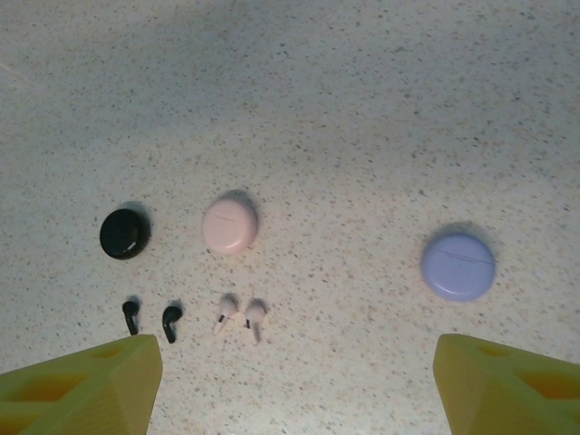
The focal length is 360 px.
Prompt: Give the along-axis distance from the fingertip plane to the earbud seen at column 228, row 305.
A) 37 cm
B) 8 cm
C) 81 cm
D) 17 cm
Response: D)

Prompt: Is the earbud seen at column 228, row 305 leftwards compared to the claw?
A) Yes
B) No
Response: A)

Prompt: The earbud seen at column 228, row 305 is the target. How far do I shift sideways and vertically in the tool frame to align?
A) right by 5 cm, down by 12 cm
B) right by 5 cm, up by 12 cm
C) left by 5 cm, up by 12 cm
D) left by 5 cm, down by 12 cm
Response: D)

